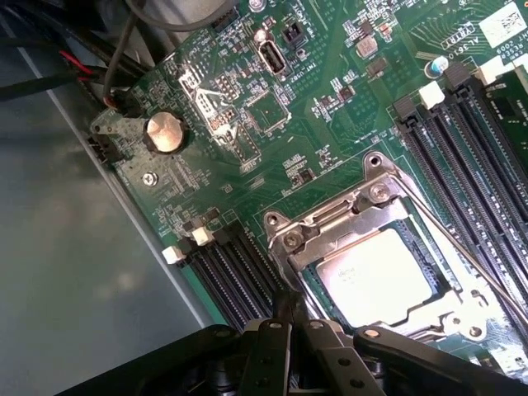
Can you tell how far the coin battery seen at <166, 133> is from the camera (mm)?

164 mm

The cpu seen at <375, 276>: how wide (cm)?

4.3 cm

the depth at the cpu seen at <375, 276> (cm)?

15.2 cm

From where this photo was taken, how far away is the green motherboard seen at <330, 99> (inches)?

5.8 in

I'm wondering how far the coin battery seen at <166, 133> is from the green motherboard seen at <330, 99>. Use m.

0.082 m

